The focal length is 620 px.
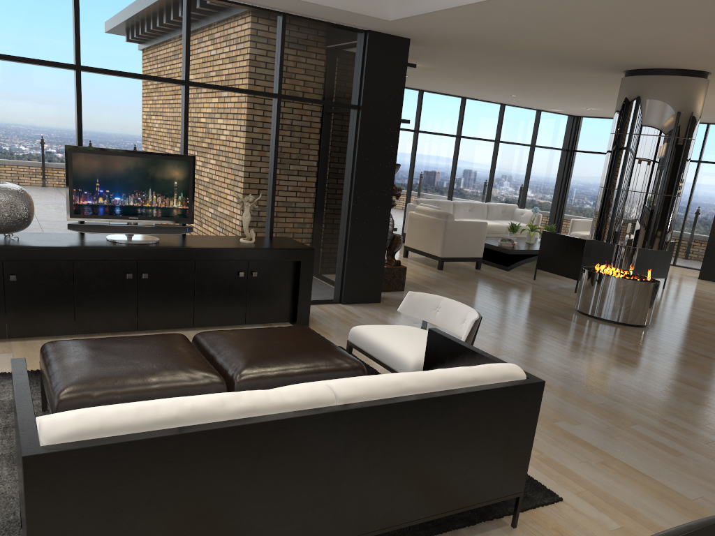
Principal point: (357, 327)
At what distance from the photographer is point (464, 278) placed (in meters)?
8.81

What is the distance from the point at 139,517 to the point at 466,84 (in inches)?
358

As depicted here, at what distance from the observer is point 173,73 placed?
526cm

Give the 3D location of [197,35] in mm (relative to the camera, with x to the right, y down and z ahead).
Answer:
(-1369, -2493, 5265)

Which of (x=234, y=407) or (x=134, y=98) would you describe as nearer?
(x=234, y=407)

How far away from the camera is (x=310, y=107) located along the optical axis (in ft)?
19.5

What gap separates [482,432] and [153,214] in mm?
3560

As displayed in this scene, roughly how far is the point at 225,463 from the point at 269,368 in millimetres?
1346

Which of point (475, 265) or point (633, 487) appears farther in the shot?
point (475, 265)

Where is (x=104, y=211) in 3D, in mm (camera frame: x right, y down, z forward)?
(-1992, -913, 4852)

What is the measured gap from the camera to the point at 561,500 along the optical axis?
10.5 feet

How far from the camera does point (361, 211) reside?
6453mm

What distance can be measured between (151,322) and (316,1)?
116 inches

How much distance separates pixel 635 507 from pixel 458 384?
143 centimetres

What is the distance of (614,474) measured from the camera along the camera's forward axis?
354cm

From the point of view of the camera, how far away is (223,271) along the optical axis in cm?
526

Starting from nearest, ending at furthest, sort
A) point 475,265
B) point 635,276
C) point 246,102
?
point 246,102, point 635,276, point 475,265

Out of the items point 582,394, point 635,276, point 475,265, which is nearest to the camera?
point 582,394

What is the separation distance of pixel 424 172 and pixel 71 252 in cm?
815

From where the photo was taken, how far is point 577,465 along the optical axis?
3.60 meters

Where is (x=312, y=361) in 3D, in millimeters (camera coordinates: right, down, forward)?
(-256, 194, 3505)

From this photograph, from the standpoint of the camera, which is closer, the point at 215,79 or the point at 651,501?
the point at 651,501

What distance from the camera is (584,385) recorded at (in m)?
4.95
